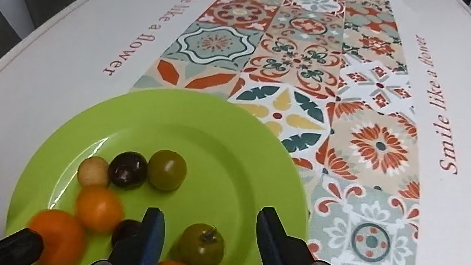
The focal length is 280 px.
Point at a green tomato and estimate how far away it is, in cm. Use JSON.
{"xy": [200, 247], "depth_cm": 15.0}
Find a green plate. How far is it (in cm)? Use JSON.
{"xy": [240, 171], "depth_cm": 20.0}
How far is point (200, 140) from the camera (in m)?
0.22
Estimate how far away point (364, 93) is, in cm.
26.0
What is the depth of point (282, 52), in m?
0.31
